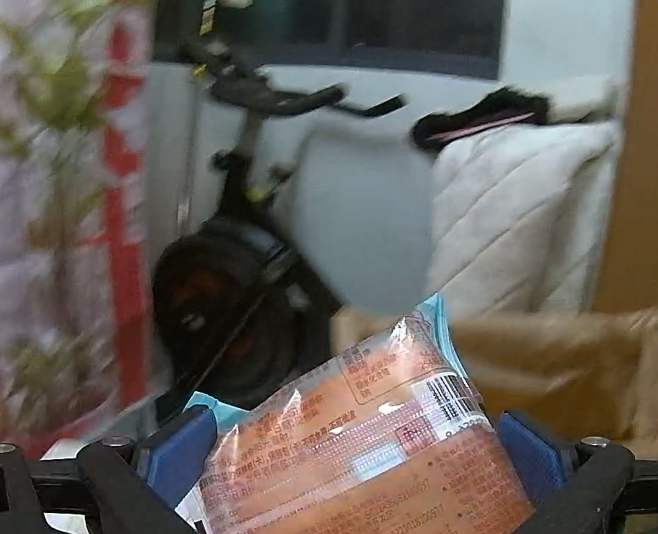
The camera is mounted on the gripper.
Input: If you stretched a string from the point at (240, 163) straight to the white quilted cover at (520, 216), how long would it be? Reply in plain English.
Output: A string stretched from the point at (240, 163) to the white quilted cover at (520, 216) would measure 27.3 inches.
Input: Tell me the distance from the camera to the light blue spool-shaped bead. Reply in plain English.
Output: This photo doesn't show any light blue spool-shaped bead.
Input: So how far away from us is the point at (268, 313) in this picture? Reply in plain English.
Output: Measured from the camera, the point at (268, 313) is 49.7 inches away.
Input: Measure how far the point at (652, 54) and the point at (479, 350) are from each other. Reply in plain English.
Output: Going straight from the point at (652, 54) to the point at (479, 350) covers 18.5 inches.
